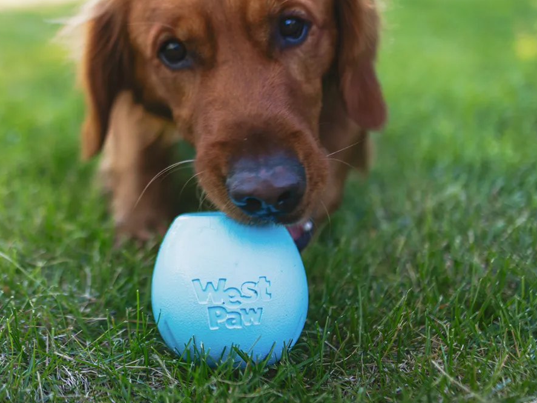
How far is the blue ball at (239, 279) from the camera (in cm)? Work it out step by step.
Endpoints: (151, 288), (307, 288)
Actual size ≈ 8.9 cm
Size in the image = 307 - 151 = 156 px
Focal length ≈ 710 px
Depth = focal length × actual size / size in the image = 710 × 8.9 / 156 = 40.5 cm
